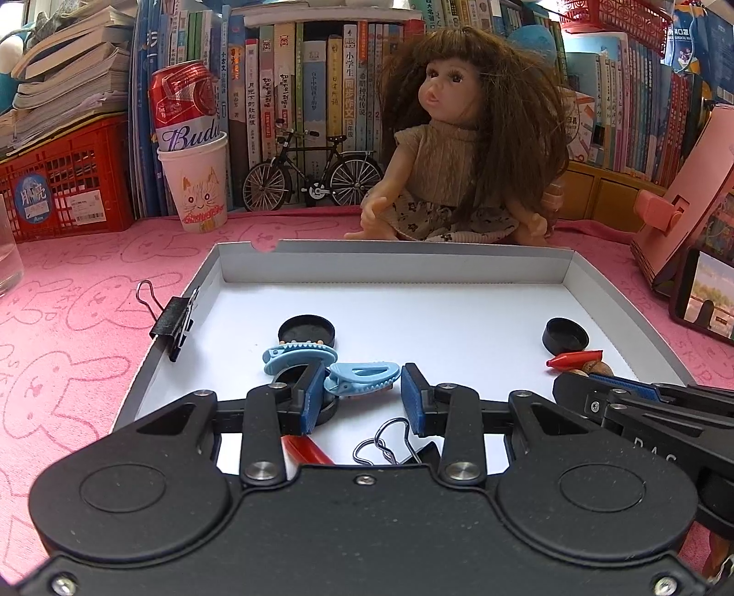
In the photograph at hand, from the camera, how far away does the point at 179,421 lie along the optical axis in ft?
0.265

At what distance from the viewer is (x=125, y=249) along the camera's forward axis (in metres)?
0.308

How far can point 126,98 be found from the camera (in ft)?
0.982

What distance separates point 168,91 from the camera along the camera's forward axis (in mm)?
245

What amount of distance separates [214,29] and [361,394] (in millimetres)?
417

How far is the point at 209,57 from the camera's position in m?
0.304

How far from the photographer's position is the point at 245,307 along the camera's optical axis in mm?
226

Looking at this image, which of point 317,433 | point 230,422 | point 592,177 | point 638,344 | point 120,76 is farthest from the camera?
point 592,177

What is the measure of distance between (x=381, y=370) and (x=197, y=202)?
273 mm

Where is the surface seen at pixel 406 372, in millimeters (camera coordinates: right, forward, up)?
(16, 131, -33)

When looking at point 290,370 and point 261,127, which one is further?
point 261,127

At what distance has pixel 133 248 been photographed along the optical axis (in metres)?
0.310

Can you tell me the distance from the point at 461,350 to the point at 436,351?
0.054ft

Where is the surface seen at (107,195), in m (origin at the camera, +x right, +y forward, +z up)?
(-0.323, 0.328, 0.118)

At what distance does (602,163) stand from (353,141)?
1.169 feet

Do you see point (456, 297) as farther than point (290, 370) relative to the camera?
Yes

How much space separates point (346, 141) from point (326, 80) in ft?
0.275

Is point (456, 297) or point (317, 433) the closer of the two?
point (317, 433)

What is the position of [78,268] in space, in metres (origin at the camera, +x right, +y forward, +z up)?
(-0.303, 0.268, 0.021)

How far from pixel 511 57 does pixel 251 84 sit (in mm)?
286

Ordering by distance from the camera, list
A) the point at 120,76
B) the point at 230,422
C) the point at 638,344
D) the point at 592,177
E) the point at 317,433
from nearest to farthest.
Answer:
the point at 230,422 → the point at 317,433 → the point at 638,344 → the point at 120,76 → the point at 592,177

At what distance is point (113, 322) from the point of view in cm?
20.5

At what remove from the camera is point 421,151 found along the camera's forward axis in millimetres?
309
